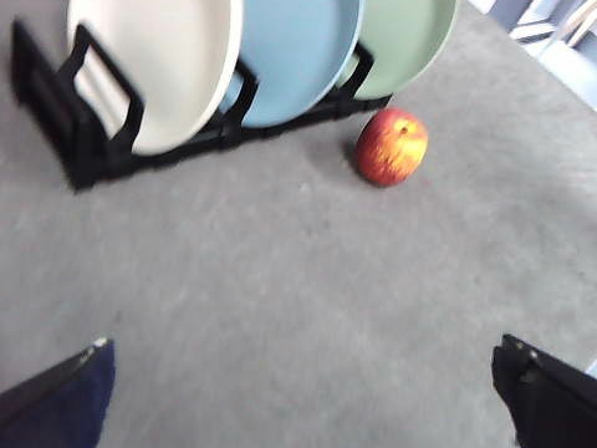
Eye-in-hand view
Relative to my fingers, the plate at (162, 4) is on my left.
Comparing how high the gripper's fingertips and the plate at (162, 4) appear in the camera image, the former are lower.
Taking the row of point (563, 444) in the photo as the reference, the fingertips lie above it.
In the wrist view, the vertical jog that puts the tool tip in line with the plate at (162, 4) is 3.6in up.
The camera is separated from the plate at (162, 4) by 19.0in.
